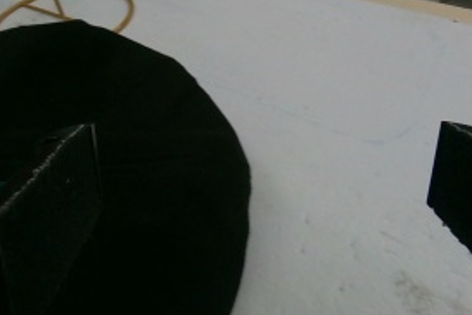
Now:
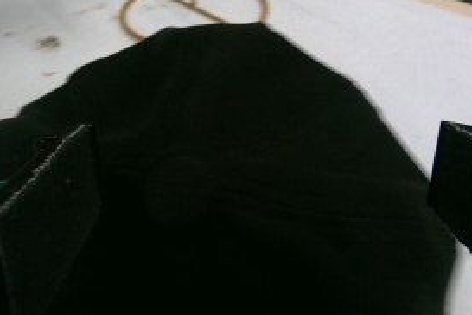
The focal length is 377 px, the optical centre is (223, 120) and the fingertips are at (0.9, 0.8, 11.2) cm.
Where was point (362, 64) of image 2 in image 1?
[220, 46]
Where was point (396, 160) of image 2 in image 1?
[206, 115]
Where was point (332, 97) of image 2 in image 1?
[151, 74]
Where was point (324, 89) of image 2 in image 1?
[143, 67]
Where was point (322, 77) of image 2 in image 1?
[142, 57]
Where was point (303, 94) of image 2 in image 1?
[121, 77]
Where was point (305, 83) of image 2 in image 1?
[123, 68]
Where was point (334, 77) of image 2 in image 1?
[155, 56]
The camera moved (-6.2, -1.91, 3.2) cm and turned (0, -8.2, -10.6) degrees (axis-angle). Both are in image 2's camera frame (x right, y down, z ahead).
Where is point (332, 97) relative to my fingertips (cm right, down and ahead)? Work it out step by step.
Same point in image 1: (151, 74)
Lens distortion: small
Without the rotation = (151, 74) rotated by (0, 8.2, 10.6) degrees = (215, 67)
Parallax in x = 215 - 332 = -117 px
Pixels from centre = 215 - 223 = -8 px
Depth = (focal length * move right - pixels from centre * move ahead) / parallax = (377 * (-6.2) - (-8) * 3.2) / (-117) = (-2337.4 - (-25.6)) / (-117) = -2311.8 / (-117) = 19.8 cm
Right of the camera = (x - centre x) * depth / focal length = (332 - 223) * 19.8 / 377 = 5.7 cm
Down from the camera = (y - centre y) * depth / focal length = (97 - 120) * 19.8 / 377 = -1.2 cm
From the fingertips = (right, down, depth) - fingertips = (5.7, -1.2, 19.8) - (0.9, 0.8, 11.2) = (4.8, -2.0, 8.6) cm
If I closed now, would that point be between the fingertips? no
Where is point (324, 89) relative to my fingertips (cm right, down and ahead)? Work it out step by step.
Same point in image 1: (143, 67)
Lens distortion: small
Without the rotation = (143, 67) rotated by (0, 8.2, 10.6) degrees = (209, 59)
Parallax in x = 209 - 324 = -115 px
Pixels from centre = 209 - 223 = -14 px
Depth = (focal length * move right - pixels from centre * move ahead) / parallax = (377 * (-6.2) - (-14) * 3.2) / (-115) = (-2337.4 - (-44.8)) / (-115) = -2292.6 / (-115) = 19.9 cm
Right of the camera = (x - centre x) * depth / focal length = (324 - 223) * 19.9 / 377 = 5.3 cm
Down from the camera = (y - centre y) * depth / focal length = (89 - 120) * 19.9 / 377 = -1.6 cm
From the fingertips = (right, down, depth) - fingertips = (5.3, -1.6, 19.9) - (0.9, 0.8, 11.2) = (4.4, -2.4, 8.7) cm
If I closed now, would that point be between the fingertips? no
